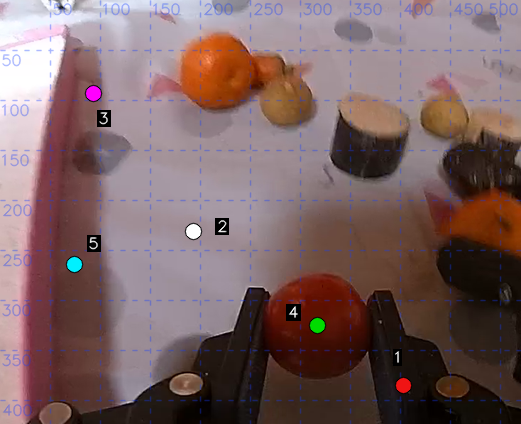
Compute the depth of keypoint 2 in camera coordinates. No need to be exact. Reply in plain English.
Roughly 17 cm.
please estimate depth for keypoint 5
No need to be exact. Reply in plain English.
It's roughly 16 cm from the lens.
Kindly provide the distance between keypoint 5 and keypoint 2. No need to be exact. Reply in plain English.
Approximately 5 cm.
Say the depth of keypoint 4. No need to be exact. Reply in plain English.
About 10 cm.
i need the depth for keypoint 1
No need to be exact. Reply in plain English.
8 cm or so.
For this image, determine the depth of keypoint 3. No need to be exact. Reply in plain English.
23 cm or so.
